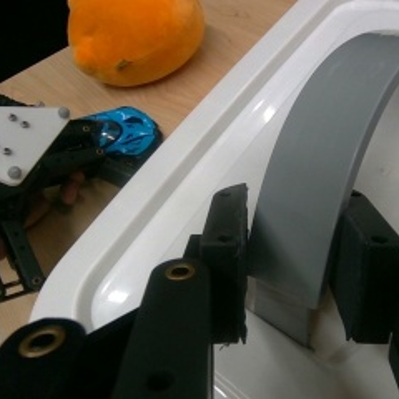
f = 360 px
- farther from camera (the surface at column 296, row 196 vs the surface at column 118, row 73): The surface at column 118, row 73
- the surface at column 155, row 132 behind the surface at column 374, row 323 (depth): 286 millimetres
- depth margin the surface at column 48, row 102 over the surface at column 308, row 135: 370 millimetres
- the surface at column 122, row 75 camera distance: 398 millimetres
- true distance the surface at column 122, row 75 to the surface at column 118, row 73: 4 millimetres
